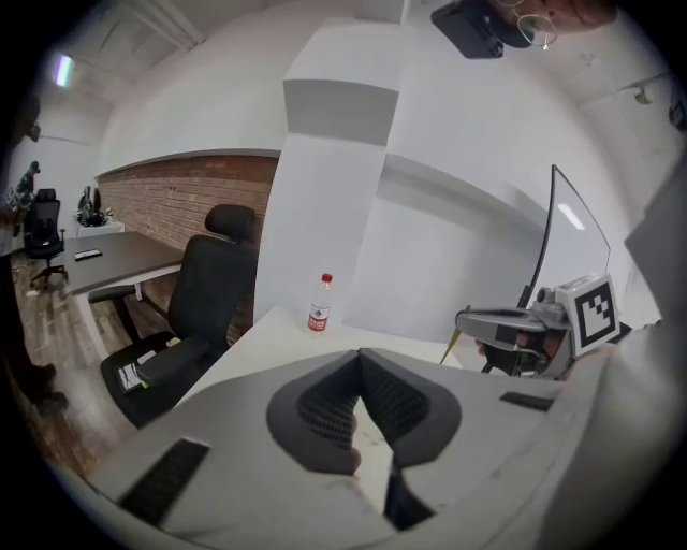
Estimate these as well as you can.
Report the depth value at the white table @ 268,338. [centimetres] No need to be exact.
Approx. 45 cm
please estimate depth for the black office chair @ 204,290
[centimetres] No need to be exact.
Approx. 63 cm
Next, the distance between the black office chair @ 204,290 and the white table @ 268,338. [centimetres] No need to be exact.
Approx. 50 cm
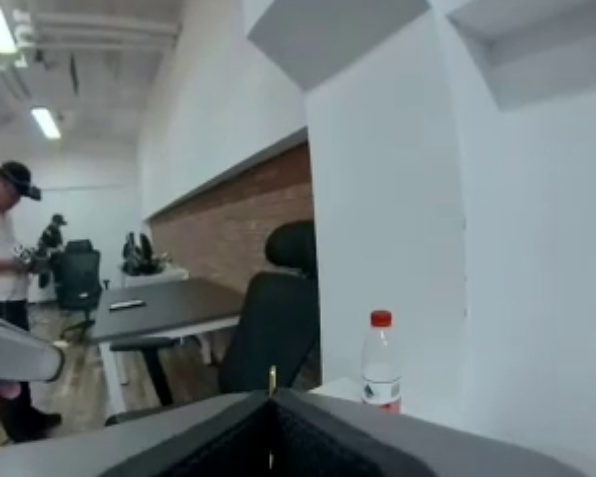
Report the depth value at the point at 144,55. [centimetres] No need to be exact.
Approx. 277 cm
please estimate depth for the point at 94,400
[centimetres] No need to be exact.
Approx. 174 cm
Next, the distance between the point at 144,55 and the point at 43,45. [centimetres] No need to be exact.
Approx. 114 cm
